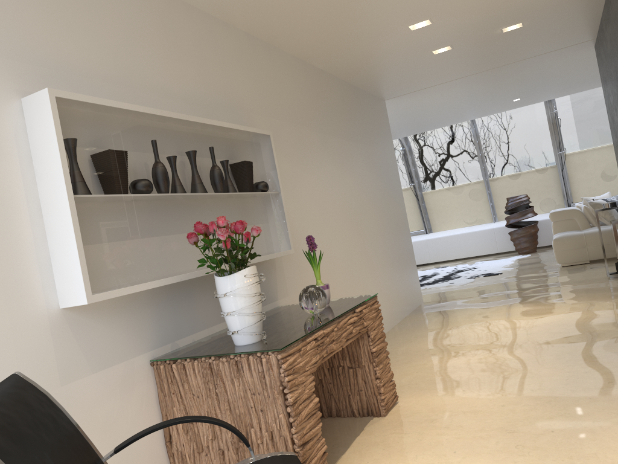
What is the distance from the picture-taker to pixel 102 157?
2.45 m

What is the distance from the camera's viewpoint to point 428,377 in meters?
4.05

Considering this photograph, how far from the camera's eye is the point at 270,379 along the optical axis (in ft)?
7.93

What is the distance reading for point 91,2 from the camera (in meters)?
2.79

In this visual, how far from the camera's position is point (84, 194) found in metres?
2.32

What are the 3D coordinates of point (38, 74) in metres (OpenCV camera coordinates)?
(-1.22, -0.71, 2.42)

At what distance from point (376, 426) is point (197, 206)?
1.71 meters

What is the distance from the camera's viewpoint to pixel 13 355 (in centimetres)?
209

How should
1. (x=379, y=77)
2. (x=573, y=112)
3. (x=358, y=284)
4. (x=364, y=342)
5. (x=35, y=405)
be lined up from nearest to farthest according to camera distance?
(x=35, y=405) → (x=364, y=342) → (x=358, y=284) → (x=379, y=77) → (x=573, y=112)

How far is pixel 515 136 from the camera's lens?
11705 millimetres

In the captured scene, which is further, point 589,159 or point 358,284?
point 589,159

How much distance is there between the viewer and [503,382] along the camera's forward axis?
3.63m

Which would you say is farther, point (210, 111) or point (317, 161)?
point (317, 161)

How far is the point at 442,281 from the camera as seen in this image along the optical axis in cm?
933

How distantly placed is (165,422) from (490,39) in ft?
17.1

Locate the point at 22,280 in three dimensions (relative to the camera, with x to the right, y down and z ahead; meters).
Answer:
(-1.16, 0.20, 2.18)

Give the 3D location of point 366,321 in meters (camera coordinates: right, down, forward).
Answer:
(0.36, 0.56, 3.37)

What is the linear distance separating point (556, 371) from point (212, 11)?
11.3 feet

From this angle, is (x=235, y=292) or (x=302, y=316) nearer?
(x=235, y=292)

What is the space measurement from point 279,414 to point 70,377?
0.92m

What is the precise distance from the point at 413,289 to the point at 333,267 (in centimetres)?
259

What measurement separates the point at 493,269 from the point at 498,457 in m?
7.38

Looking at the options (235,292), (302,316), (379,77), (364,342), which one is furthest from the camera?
(379,77)
